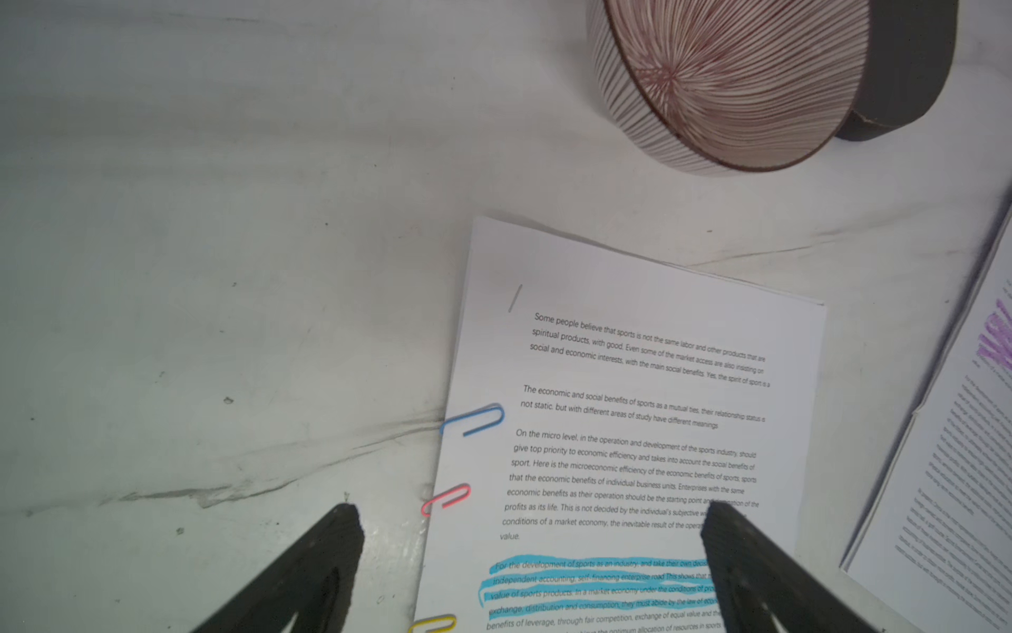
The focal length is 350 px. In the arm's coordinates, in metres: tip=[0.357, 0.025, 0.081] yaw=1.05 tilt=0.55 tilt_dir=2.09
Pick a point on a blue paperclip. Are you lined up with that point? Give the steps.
Blue paperclip: pixel (493, 407)
Spot straight below the gripper: (480, 438)
Error right in the picture ≈ 0.005 m
Error up in the picture ≈ 0.013 m
Picture right, in the arm's axes = (cos(yaw), sin(yaw)) = (cos(1.05), sin(1.05)) = (0.498, 0.867)
Picture up, in the arm's axes = (-sin(yaw), cos(yaw)) = (-0.867, 0.498)
Move = error right × picture right + error up × picture up = 0.005 × (0.498, 0.867) + 0.013 × (-0.867, 0.498) = (-0.009, 0.011) m
Target = tip + move = (0.357, 0.025) + (-0.009, 0.011) = (0.348, 0.036) m
Distance to move = √((-0.009)² + 0.011²) = 0.014 m
Lined up (within 0.02 m)? 0.014 < 0.02, so yes
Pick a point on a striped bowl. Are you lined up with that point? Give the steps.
Striped bowl: pixel (729, 82)
Spot straight below the gripper: (480, 438)
Error right in the picture ≈ 0.110 m
Error up in the picture ≈ 0.151 m
Picture right, in the arm's axes = (cos(yaw), sin(yaw)) = (cos(1.05), sin(1.05)) = (0.498, 0.867)
Picture up, in the arm's axes = (-sin(yaw), cos(yaw)) = (-0.867, 0.498)
Move = error right × picture right + error up × picture up = 0.110 × (0.498, 0.867) + 0.151 × (-0.867, 0.498) = (-0.076, 0.171) m
Target = tip + move = (0.357, 0.025) + (-0.076, 0.171) = (0.281, 0.196) m
Distance to move = √((-0.076)² + 0.171²) = 0.187 m
Lined up (within 0.02 m)? 0.187 ≥ 0.02, so no
